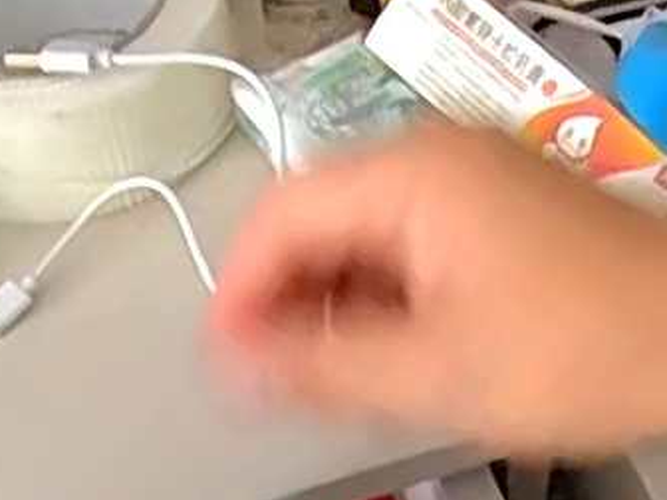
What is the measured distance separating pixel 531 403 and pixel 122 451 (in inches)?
9.47

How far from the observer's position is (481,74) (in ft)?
1.415

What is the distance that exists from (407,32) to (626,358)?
0.762 feet

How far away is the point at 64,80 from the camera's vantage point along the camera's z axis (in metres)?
0.418

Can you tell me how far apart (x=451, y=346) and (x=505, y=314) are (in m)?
0.012

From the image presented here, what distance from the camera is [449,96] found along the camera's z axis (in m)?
0.439

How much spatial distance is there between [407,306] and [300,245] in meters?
0.027

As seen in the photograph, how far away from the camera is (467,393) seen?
0.251 m

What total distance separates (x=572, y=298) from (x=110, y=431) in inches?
9.85

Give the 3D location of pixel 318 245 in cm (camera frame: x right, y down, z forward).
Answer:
(-0.3, -0.1, 27.6)

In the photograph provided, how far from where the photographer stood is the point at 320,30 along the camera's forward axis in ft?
1.552

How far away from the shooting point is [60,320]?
17.84 inches

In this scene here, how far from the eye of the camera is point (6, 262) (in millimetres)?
453

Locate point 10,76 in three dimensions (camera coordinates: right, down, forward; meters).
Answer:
(-0.104, -0.056, 0.427)

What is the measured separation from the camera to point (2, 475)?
446 mm

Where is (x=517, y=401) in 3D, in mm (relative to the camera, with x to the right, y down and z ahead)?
(36, 30, 249)

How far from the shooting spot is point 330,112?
1.445ft
